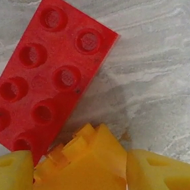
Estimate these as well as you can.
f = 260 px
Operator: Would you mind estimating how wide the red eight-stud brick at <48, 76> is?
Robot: Approx. 3.2 cm.
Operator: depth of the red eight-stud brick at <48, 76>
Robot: Approx. 10.0 cm.
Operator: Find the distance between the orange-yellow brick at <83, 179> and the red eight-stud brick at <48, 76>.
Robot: Approx. 4.1 cm.
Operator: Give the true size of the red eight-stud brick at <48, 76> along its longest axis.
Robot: Approx. 6.2 cm.
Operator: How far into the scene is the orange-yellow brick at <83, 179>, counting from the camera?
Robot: Approx. 9.7 cm.
